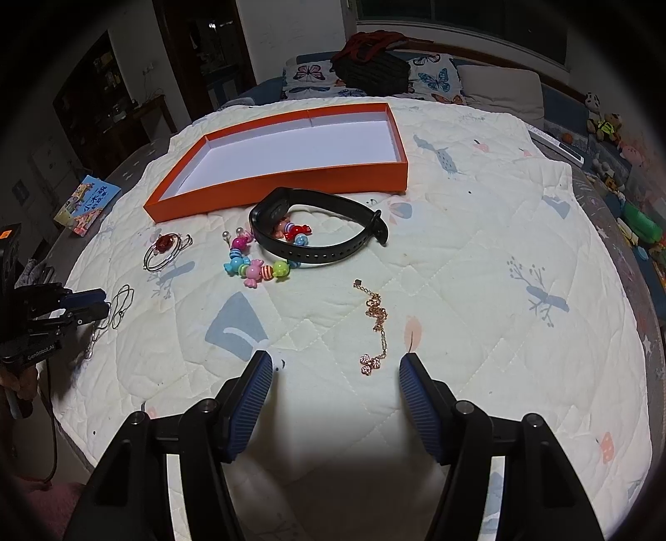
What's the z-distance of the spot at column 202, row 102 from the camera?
189.6 cm
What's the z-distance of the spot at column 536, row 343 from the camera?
12.5 cm
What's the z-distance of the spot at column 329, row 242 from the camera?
19.0 cm
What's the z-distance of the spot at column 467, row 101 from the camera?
111.8 cm
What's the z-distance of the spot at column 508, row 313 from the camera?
14.0 cm
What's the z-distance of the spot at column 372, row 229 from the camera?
18.0 cm
